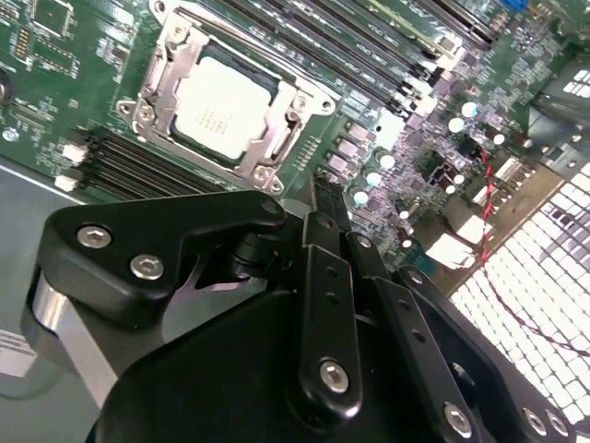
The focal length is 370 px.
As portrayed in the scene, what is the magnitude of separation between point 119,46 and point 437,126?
173 millimetres

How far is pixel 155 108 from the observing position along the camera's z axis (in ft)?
0.631

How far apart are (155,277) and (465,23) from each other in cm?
18.5

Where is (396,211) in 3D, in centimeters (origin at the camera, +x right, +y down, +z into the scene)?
(6.3, -0.4, 22.3)

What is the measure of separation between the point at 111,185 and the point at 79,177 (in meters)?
0.021

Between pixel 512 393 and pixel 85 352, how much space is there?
9.5 cm

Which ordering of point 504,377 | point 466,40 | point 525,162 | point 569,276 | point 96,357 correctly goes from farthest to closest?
point 525,162
point 466,40
point 569,276
point 504,377
point 96,357

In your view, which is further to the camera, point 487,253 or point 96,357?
point 487,253

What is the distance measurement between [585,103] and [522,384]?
0.476 feet

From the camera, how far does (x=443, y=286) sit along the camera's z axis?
22.3cm

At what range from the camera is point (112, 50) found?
184mm

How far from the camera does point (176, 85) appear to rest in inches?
7.28

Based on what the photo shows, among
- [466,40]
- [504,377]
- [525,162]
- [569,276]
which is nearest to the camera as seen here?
[504,377]

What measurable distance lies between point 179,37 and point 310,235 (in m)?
0.128

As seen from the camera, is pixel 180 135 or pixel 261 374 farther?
pixel 180 135

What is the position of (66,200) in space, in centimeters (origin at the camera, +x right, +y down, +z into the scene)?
(-13.6, -1.1, 21.7)

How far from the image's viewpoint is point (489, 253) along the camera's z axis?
8.00 inches

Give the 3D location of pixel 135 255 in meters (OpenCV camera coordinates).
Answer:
(-0.033, 0.008, 0.075)

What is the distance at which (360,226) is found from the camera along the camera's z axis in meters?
0.235

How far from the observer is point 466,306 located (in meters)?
0.202

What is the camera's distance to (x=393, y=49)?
18.1 cm

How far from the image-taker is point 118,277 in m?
0.069
